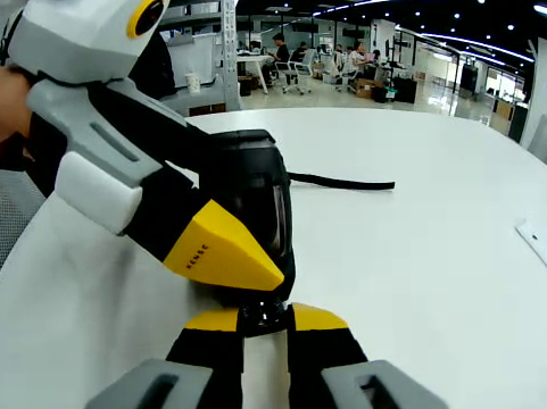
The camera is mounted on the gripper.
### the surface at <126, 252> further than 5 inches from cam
yes

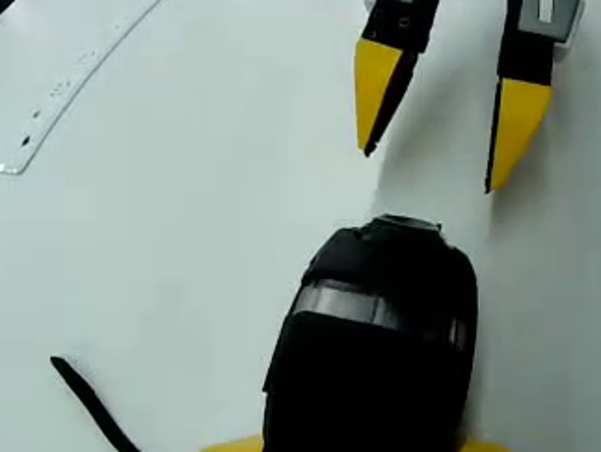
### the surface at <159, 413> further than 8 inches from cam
no

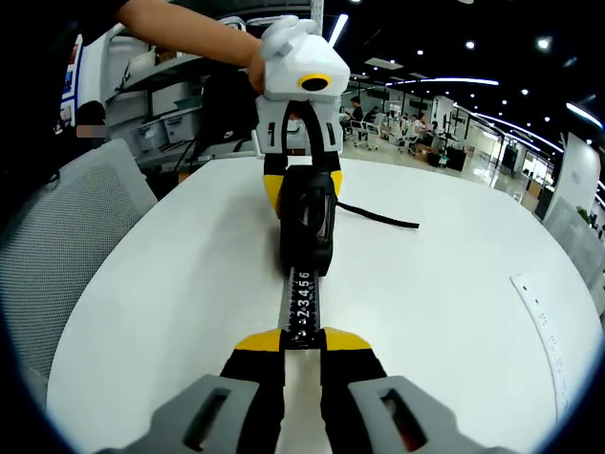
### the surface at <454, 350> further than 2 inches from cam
yes

